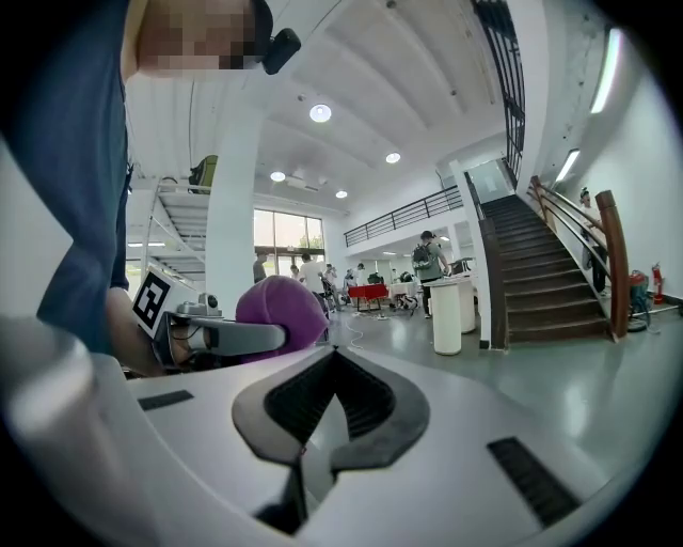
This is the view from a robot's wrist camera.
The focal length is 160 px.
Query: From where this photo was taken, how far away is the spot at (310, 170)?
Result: The depth is 5.69m.
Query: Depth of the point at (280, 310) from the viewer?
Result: It's roughly 0.17m from the lens.
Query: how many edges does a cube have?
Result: a cube has 12 edges.
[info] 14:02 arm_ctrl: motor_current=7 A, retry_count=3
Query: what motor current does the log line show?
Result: the log line shows a motor current of 7 A.
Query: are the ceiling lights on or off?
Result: the ceiling lights are on.
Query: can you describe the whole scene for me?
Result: it's a big, bright indoor space with white walls, a shiny floor and a staircase going up on the right. several people are gathered around tables in the background, and someone in dark blue stands close by on the left. a gripper's jaws fill the foreground, with something purple just behind them.
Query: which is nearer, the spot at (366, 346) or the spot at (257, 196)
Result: The spot at (366, 346) is the nearer one.
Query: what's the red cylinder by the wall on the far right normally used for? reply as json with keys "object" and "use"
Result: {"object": "fire extinguisher", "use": "putting out small fires"}
